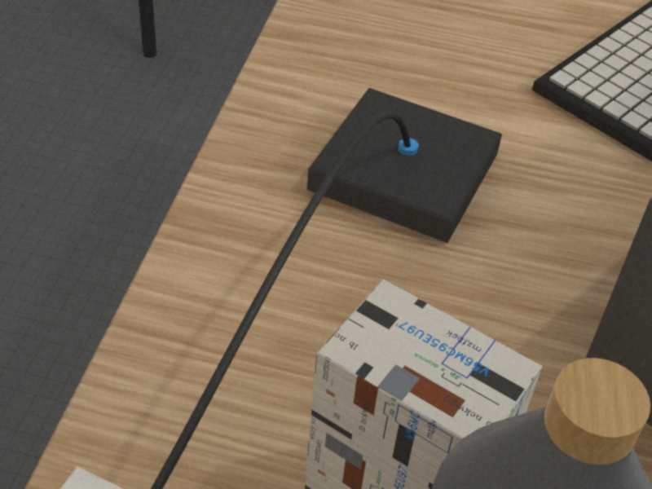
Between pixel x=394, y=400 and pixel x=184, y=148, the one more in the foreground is pixel x=394, y=400.
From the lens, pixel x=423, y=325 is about 53.9 centimetres away.
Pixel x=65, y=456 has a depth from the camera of 65.1 centimetres.
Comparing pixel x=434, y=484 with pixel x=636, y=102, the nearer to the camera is pixel x=434, y=484.
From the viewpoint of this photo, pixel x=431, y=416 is 50.1 centimetres away.
